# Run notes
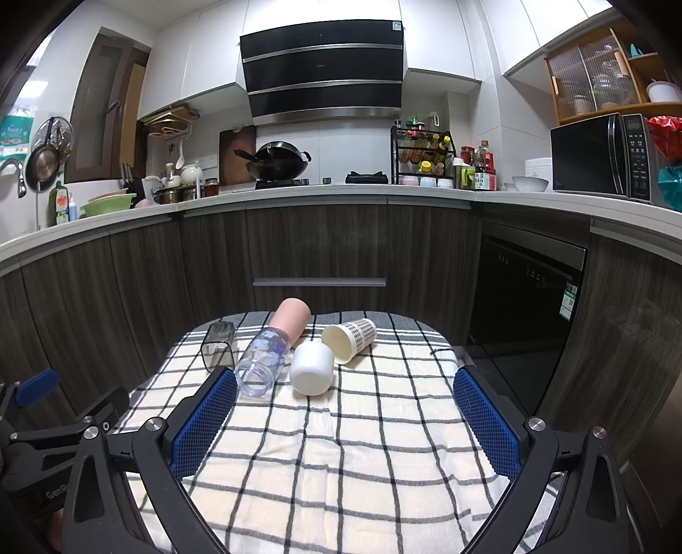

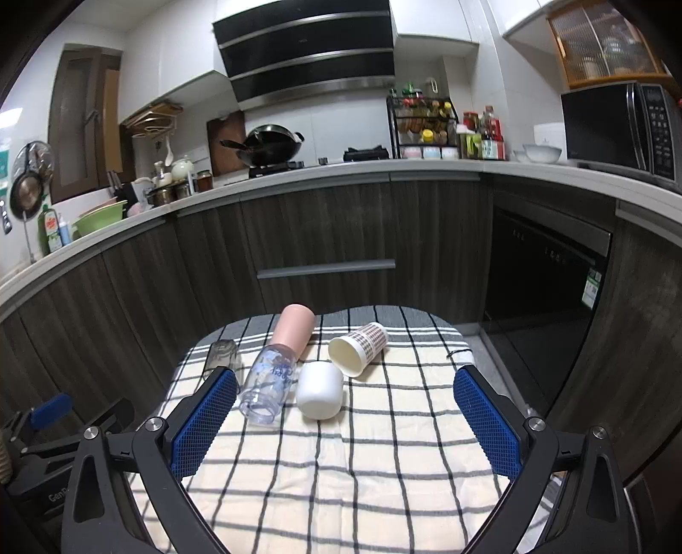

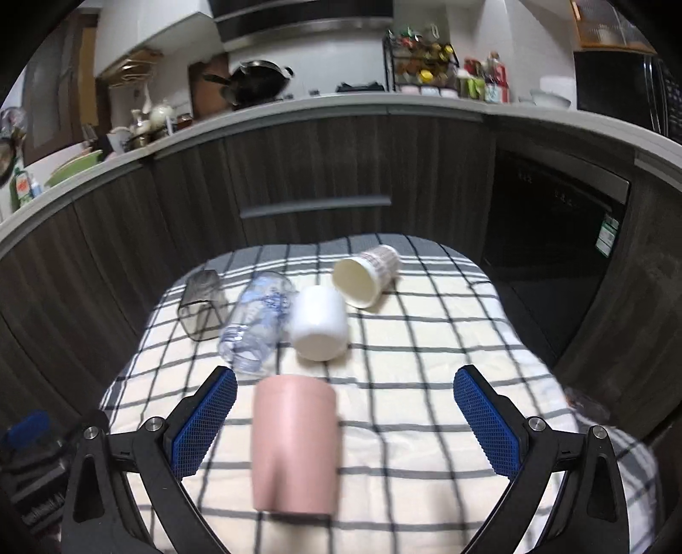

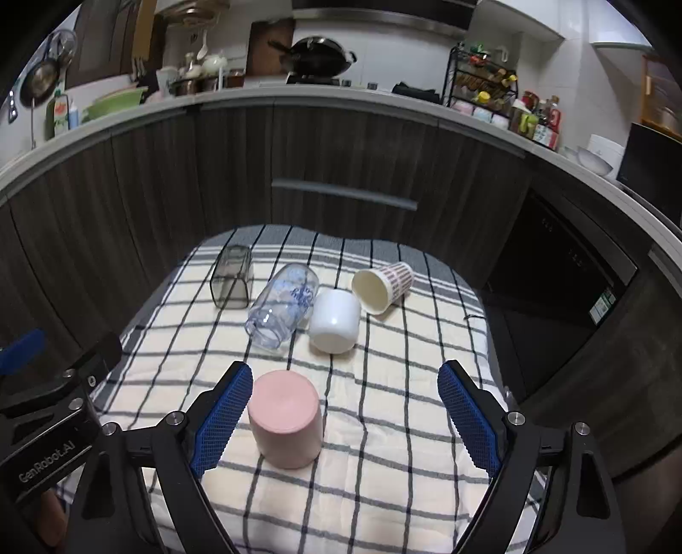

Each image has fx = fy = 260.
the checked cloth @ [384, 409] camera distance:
29.8 centimeters
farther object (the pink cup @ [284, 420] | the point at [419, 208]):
The point at [419, 208]
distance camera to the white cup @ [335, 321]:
32.1 centimeters
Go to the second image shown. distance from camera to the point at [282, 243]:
102.7 centimeters
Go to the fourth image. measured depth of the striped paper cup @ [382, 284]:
37.6 centimeters
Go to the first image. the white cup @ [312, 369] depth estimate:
35.9 centimeters
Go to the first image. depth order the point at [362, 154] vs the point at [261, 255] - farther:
The point at [362, 154]
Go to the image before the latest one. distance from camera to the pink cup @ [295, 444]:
16.0 centimeters
